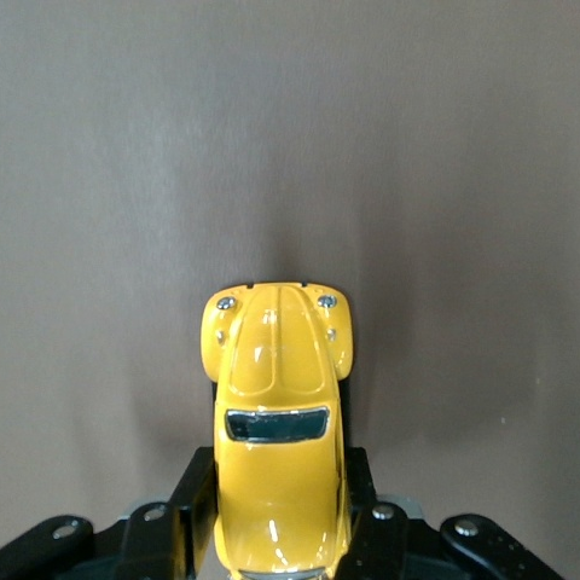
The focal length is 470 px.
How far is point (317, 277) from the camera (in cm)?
15.4
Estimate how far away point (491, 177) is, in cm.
15.2
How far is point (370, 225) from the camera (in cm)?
15.2
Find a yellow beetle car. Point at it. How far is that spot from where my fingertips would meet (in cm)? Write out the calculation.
Where the fingertips would meet: at (280, 472), depth ≈ 16.4 cm
Yellow beetle car: at (277, 349), depth ≈ 13.3 cm
Forward = object depth - fingertip depth = 13.3 - 16.4 = -3.1 cm
Right of the fingertips ≈ 0.1 cm
Down from the fingertips ≈ -4.7 cm
Total distance = √(forward² + right² + down²) = √((-3.1)² + 0.1² + (-4.7)²) = 5.6 cm
